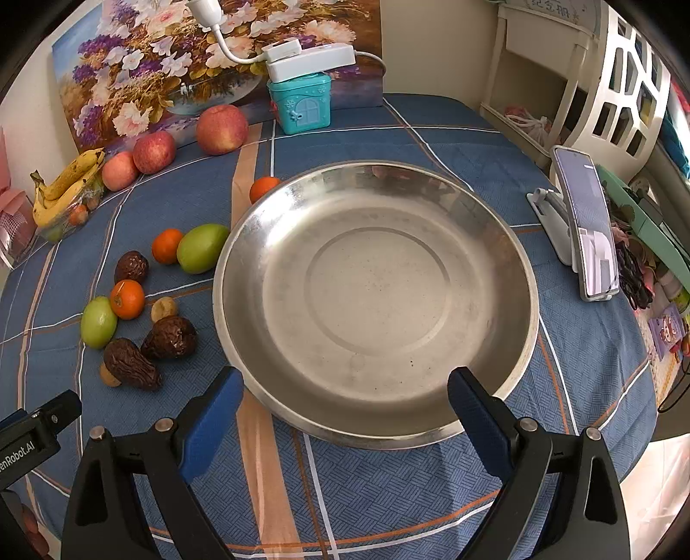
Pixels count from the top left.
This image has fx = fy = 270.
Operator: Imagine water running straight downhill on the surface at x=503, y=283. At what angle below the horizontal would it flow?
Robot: 54°.
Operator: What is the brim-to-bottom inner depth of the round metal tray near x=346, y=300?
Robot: 0.030 metres.
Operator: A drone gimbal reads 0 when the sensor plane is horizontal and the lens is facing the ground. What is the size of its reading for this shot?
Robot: 32°.
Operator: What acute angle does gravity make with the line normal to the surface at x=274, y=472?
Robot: 0°.
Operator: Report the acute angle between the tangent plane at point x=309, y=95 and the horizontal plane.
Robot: 84°.
